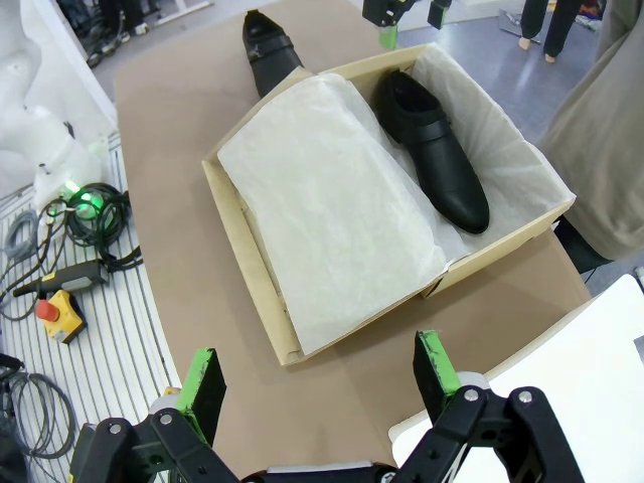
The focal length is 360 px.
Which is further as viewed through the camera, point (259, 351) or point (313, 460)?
point (259, 351)

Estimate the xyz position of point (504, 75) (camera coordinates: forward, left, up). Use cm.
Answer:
(189.1, -113.0, 107.3)

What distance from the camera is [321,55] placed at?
67.3 cm

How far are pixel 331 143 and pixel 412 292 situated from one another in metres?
0.214

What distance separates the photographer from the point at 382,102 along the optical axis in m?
0.532

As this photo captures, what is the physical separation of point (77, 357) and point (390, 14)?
0.783m

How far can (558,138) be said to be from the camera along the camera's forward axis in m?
0.559

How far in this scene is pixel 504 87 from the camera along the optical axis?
184.8 cm

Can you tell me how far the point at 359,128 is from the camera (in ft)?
1.440

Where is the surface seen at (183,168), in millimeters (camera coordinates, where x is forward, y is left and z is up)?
(584, 237, 137)

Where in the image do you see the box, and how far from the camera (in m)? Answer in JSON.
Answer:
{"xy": [253, 262], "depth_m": 0.484}

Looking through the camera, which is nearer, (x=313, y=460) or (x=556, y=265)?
(x=313, y=460)

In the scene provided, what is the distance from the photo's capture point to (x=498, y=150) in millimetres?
473

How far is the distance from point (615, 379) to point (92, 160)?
1.002 metres

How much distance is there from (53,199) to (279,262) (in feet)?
1.874

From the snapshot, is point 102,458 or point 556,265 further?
point 556,265

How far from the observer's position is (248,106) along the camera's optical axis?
629 millimetres

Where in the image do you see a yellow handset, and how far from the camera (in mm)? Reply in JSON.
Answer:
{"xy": [55, 303], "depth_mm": 581}

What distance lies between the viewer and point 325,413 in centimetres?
42.7
